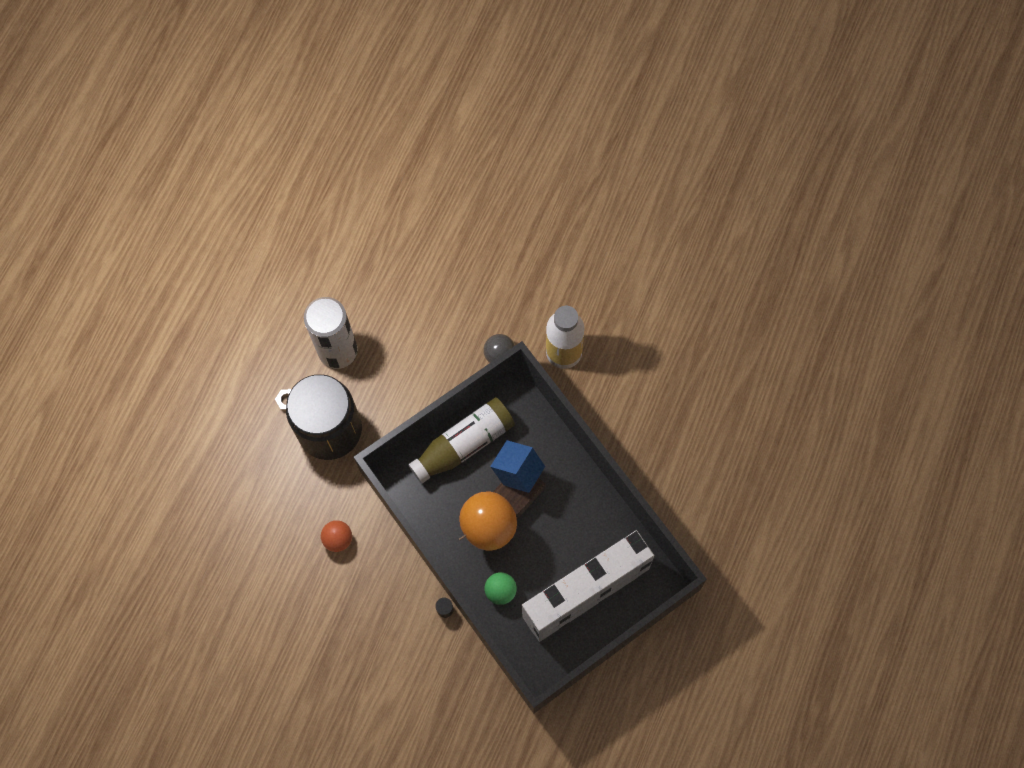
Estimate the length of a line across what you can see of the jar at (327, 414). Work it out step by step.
Actual size ≈ 8.1 cm
Edge pixels: (294, 431), (353, 402)
Apparent size = √((353 − 294)² + (431 − 402)²) = 66 px
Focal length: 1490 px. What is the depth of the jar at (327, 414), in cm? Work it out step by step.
Depth = focal length × actual size / apparent size = 1490 × 8.1 / 66 = 182.9 cm
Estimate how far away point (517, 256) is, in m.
2.017
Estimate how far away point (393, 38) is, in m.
2.124
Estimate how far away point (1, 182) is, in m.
2.062
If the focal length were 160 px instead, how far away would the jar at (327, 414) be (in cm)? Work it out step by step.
Depth = focal length × actual size / apparent size = 160 × 8.1 / 66 = 19.6 cm
